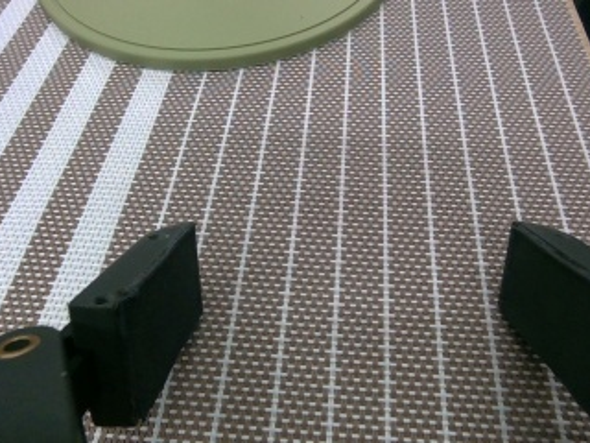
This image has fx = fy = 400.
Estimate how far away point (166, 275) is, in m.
0.074
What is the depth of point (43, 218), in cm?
11.5
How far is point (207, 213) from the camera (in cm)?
11.6
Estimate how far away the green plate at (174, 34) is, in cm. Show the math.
Real size ≈ 10.5 cm
Edges: (69, 35), (342, 35)
Size in the image = 342 − 69 = 273 px
Depth = focal length × real size / size in the image = 400 × 10.5 / 273 = 15.4 cm
